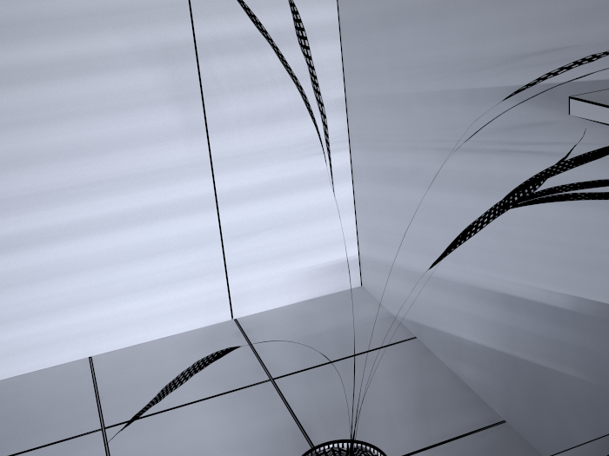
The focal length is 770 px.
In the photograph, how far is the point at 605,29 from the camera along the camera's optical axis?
5.42ft

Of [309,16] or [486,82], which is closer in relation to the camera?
[486,82]

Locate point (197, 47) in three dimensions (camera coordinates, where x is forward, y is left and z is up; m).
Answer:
(2.92, 0.42, 0.70)

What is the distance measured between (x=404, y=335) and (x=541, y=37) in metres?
1.51

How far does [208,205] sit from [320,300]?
679mm

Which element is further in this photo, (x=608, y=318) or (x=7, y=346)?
(x=7, y=346)

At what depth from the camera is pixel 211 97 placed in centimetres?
300

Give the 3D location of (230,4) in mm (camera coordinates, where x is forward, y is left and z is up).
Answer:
(2909, 290, 866)

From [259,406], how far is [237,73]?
1259 millimetres

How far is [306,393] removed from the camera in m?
2.78

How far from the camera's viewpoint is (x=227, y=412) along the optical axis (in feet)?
8.95

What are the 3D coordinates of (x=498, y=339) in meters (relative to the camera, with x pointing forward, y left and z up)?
(2.44, -0.61, -0.35)

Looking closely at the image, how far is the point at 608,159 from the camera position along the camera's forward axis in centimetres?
175

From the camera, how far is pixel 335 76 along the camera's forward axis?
10.3 feet

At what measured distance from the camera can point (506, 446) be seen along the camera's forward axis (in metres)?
2.41

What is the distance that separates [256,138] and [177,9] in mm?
607

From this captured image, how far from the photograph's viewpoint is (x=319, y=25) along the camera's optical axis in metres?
3.06

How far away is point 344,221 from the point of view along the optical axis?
338 centimetres

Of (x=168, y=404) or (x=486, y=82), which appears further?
(x=168, y=404)

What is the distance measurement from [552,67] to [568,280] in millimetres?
561

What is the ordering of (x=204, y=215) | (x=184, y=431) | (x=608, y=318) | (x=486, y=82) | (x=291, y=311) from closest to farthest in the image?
(x=608, y=318) < (x=486, y=82) < (x=184, y=431) < (x=204, y=215) < (x=291, y=311)

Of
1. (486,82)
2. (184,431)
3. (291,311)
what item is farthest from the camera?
(291,311)

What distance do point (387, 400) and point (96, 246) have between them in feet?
4.14
